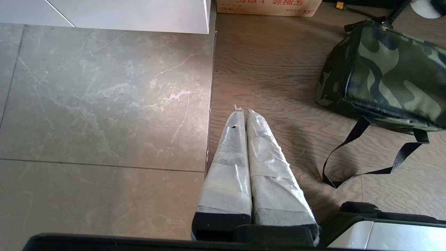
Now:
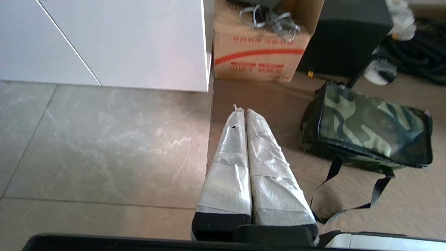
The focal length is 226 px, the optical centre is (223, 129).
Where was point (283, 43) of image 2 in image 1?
out of view
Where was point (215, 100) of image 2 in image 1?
[218, 43]
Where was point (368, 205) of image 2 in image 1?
[388, 171]
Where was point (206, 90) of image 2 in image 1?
[206, 32]
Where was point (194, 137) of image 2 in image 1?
[194, 90]
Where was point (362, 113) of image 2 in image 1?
[407, 66]
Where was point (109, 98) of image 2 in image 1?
[90, 41]
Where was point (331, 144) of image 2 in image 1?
[360, 106]
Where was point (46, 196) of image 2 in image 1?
[39, 157]
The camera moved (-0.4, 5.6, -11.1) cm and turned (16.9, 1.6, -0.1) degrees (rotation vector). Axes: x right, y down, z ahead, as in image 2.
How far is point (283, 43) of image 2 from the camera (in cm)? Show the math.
Same point in image 1: out of view, so can't triangulate
Estimated depth ≈ 72.3 cm
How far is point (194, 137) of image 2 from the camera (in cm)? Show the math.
Same point in image 1: (194, 90)
Lens distortion: small
Corrected for the turn = (194, 90) rotated by (-16.9, -1.6, 0.1) degrees = (188, 157)
Shift in y = 157 - 137 = 20 px
Pixels from centre = 157 - 129 = 28 px
Depth = (focal length * move down - pixels from centre * move ahead) / shift = (226 * 5.6 - 28 * (-11.1)) / 20 = (1265.6 - (-310.8)) / 20 = 1576.4 / 20 = 78.8 cm
